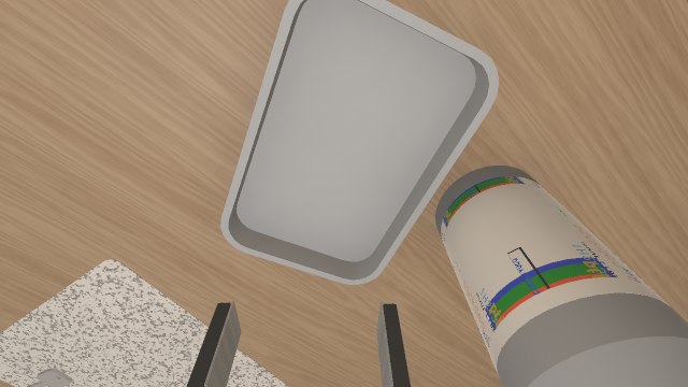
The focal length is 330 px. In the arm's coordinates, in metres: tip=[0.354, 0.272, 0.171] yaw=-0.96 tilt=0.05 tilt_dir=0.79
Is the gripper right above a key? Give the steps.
Key: at (52, 378)
Spot straight below the gripper: (322, 186)
Error right in the image ≈ -0.258 m
Error up in the image ≈ -0.214 m
Image right, in the arm's axes = (cos(yaw), sin(yaw)) = (cos(-0.96), sin(-0.96)) = (0.574, -0.819)
Image up, in the arm's axes = (-sin(yaw), cos(yaw)) = (0.819, 0.574)
Move = error right × image right + error up × image up = -0.258 × (0.574, -0.819) + (-0.214) × (0.819, 0.574) = (-0.323, 0.088) m
Goal = tip + move = (0.354, 0.272) + (-0.323, 0.088) = (0.031, 0.360) m
Distance to move = √((-0.323)² + 0.088²) = 0.335 m
Lined up (within 0.02 m)? 0.335 ≥ 0.02, so no
